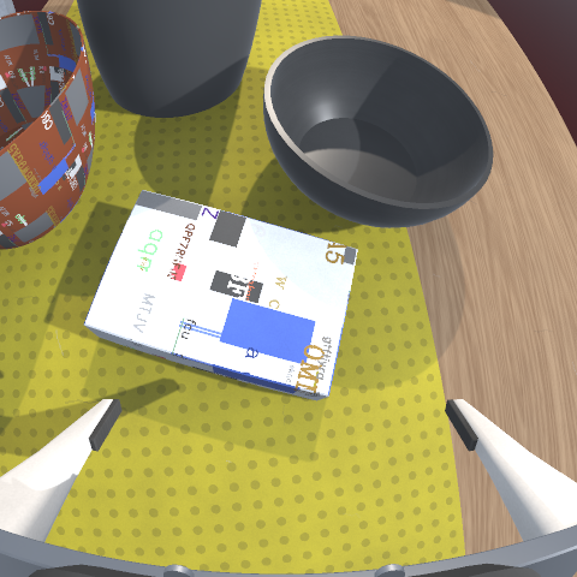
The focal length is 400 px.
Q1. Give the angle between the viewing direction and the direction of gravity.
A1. 22 deg.

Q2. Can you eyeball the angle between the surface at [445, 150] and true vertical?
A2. 30 deg.

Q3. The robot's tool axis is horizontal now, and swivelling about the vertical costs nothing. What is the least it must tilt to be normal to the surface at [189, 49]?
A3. 3 deg.

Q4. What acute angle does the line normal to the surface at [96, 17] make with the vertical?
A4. 89 deg.

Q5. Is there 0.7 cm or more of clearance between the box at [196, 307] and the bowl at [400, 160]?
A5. Yes.

